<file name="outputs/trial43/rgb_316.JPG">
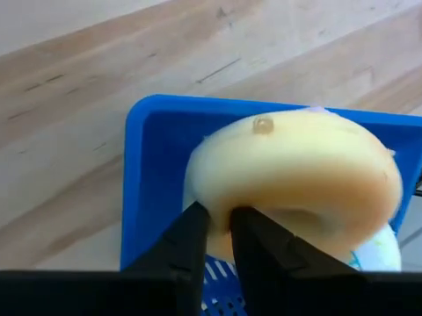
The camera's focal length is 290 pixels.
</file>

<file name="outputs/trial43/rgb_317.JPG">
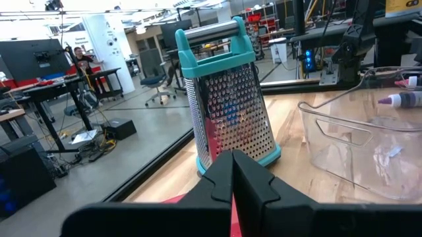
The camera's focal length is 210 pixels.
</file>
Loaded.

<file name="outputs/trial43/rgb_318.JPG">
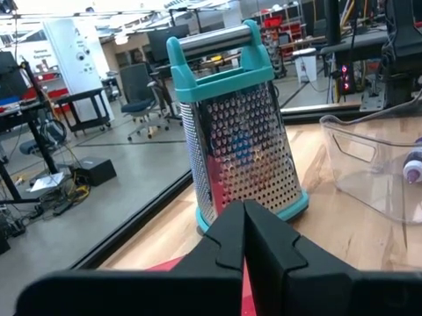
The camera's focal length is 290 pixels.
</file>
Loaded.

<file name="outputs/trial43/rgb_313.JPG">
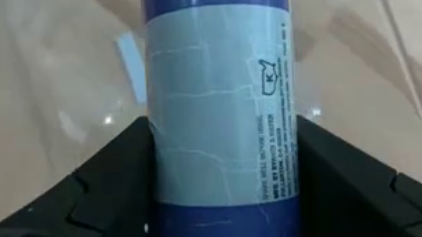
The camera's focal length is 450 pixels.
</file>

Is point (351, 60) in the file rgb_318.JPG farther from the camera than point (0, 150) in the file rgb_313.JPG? Yes
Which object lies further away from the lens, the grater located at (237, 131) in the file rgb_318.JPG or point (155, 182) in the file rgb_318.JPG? Point (155, 182) in the file rgb_318.JPG
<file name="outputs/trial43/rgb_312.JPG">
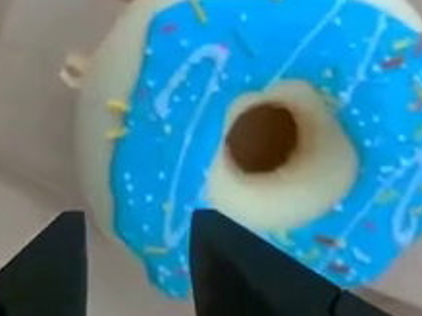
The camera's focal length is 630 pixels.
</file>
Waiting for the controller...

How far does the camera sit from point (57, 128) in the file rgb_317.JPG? 363.5 cm
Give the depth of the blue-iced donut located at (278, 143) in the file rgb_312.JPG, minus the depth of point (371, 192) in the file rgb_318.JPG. -23.1 cm
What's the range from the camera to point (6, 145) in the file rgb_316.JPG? 11.1 cm
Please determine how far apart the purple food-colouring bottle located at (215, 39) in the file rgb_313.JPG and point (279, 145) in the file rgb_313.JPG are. 2.5 cm
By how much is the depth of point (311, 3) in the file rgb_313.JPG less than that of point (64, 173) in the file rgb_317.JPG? 216.3 cm
